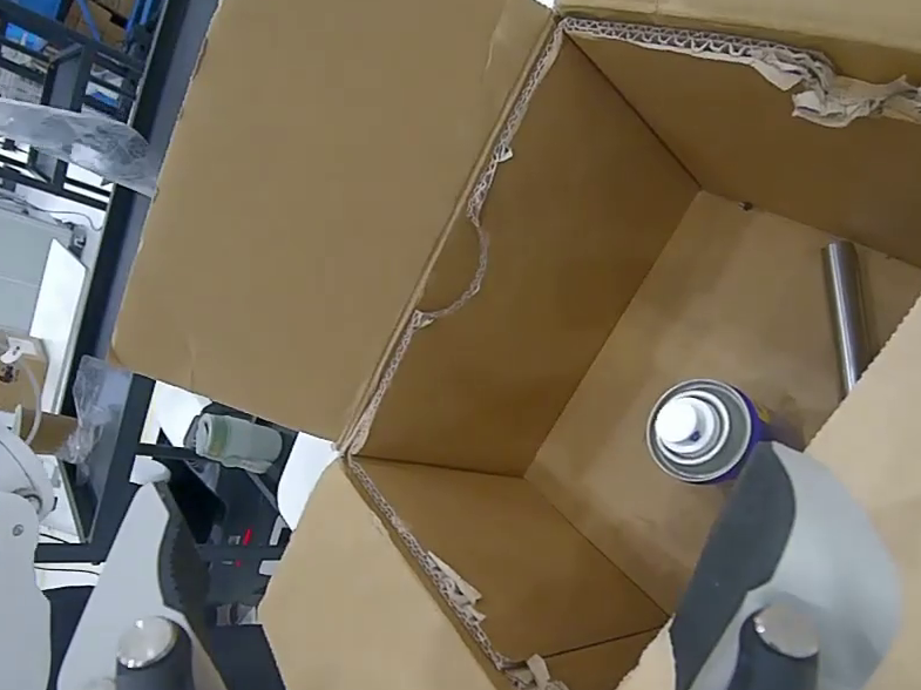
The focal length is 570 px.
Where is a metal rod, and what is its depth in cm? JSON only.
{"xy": [842, 311], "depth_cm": 27.4}
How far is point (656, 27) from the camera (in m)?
0.203
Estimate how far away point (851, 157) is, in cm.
20.0
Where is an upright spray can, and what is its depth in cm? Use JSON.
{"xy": [698, 431], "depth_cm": 22.0}
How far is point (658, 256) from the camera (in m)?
0.362
